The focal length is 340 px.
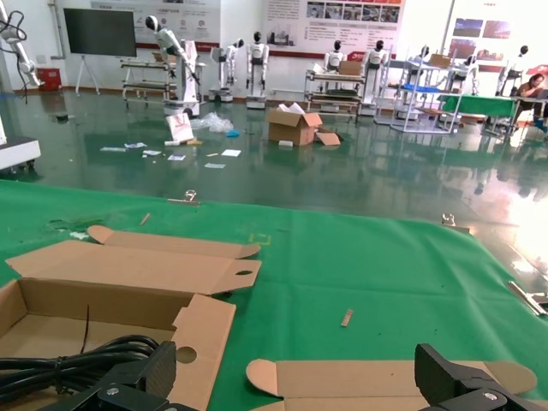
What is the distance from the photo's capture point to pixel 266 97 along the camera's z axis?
5859 millimetres

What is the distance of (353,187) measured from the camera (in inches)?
118.33

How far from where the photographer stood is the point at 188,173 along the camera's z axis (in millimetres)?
3097

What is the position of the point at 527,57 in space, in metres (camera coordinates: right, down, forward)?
(3.725, -2.225, 4.919)

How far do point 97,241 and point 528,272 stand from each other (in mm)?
2243

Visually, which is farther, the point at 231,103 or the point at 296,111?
the point at 231,103

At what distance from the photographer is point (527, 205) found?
2839 mm

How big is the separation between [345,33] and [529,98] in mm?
2819

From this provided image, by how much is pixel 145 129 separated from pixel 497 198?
3.99 m

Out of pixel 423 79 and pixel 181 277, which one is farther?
pixel 423 79

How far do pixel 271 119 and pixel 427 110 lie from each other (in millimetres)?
2675

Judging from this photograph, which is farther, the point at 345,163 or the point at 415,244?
the point at 345,163

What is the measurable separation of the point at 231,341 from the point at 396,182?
3064 millimetres

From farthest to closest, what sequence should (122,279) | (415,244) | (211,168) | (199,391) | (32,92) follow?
1. (32,92)
2. (211,168)
3. (415,244)
4. (122,279)
5. (199,391)

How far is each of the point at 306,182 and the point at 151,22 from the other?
3161 millimetres

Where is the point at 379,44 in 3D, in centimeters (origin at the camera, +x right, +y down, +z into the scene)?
(164.8, -259.6, 528.2)

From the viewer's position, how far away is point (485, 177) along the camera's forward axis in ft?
11.23

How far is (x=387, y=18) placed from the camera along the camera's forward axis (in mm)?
5213

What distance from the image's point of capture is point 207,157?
3528 millimetres

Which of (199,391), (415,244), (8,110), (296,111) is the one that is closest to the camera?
(199,391)

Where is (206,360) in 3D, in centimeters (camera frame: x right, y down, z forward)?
(-6.3, 14.0, 30.6)

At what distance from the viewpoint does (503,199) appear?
2.93 m

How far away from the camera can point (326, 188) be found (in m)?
2.96
